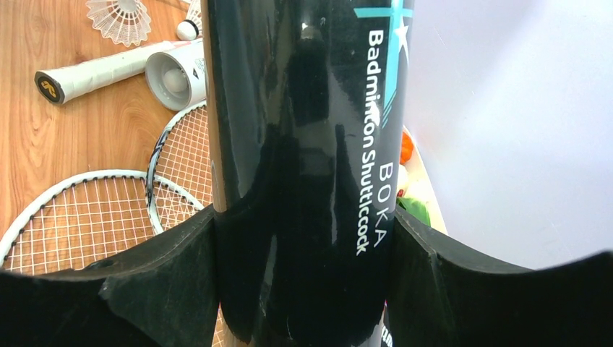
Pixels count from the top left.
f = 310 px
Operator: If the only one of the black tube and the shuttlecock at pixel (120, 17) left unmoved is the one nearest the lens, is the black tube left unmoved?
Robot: yes
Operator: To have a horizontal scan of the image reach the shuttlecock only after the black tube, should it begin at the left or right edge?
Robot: right
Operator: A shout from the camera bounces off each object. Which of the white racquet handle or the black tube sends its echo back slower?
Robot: the white racquet handle
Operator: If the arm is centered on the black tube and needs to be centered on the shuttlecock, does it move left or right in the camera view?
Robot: left
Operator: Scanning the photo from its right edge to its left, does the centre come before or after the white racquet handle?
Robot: before
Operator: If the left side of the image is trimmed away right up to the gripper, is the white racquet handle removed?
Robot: yes
